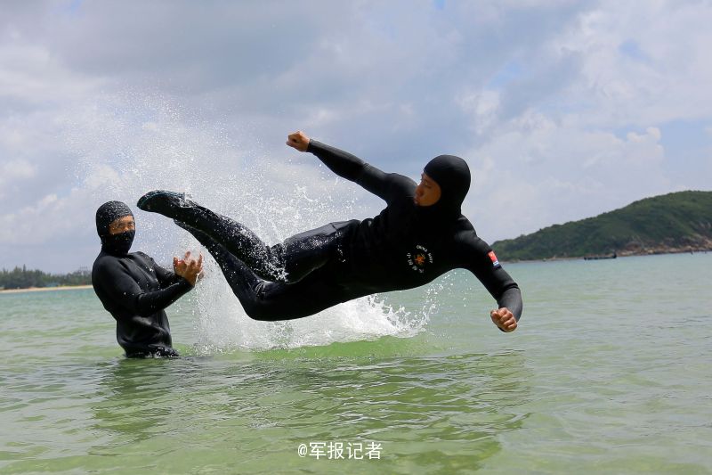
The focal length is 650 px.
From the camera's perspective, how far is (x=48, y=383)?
24.8 feet

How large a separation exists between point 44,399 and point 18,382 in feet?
4.94

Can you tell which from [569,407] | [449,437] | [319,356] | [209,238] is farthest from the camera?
[319,356]

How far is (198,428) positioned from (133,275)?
3.58 meters

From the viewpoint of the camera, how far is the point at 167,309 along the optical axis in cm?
2906

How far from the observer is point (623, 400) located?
5.41 metres

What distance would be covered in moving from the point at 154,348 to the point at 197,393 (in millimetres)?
2253

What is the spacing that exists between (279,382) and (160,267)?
9.21 feet

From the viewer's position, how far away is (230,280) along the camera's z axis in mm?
7723

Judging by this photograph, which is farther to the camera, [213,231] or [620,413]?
[213,231]

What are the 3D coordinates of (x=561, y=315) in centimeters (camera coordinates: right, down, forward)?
(449, 171, 1416)

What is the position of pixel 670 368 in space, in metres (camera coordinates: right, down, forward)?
(3.30, 1.37, 6.78)

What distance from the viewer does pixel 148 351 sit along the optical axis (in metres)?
8.34

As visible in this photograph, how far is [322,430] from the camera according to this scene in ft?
15.4

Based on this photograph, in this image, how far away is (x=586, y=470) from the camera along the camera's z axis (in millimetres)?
3713

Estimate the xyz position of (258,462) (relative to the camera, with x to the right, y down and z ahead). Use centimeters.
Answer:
(-61, 139, 402)

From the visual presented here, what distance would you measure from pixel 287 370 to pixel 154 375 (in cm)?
153

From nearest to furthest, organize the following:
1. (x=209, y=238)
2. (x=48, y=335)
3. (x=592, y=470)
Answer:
(x=592, y=470), (x=209, y=238), (x=48, y=335)

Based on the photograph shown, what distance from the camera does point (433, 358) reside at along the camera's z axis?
27.3ft

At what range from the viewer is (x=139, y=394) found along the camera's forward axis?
642 cm

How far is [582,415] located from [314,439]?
206 centimetres

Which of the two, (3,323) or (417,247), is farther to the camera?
(3,323)

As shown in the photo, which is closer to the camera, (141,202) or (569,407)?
(569,407)
